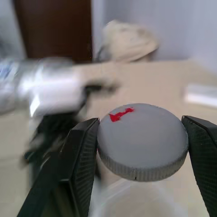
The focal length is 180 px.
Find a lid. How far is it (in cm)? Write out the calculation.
Position in the image: (142, 140)
Edge pixels: (97, 142), (188, 142)
Size in pixels = 188 - 97 = 91 px
Actual size ≈ 4.6 cm
Depth = focal length * actual size / size in pixels = 180 * 4.6 / 91 = 9.1 cm
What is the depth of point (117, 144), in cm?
8.8
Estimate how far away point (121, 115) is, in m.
0.107
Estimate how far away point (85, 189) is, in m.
0.071
